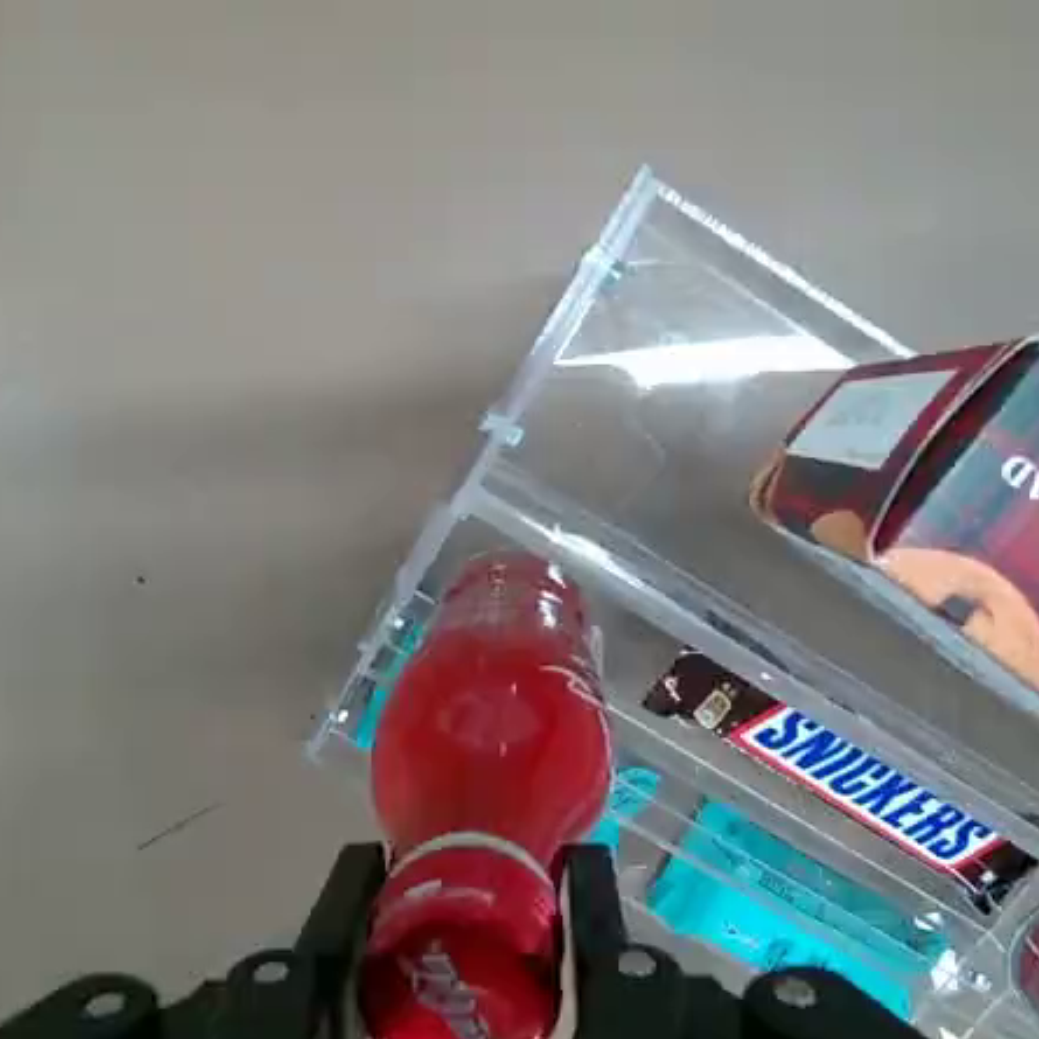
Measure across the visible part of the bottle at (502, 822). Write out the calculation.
Actual size ≈ 4.0 cm
Endpoints: (375, 794), (575, 839)
Size in pixels = √((575 − 375)² + (839 − 794)²) = 205 px
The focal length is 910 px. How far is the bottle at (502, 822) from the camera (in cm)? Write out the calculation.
Distance from the camera = focal length × actual size / size in pixels = 910 × 4.0 / 205 = 17.8 cm
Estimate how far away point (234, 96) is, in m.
0.338
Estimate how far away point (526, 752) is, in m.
0.166
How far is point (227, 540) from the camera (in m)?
0.373
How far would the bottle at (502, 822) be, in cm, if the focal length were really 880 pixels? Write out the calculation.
Distance from the camera = focal length × actual size / size in pixels = 880 × 4.0 / 205 = 17.2 cm
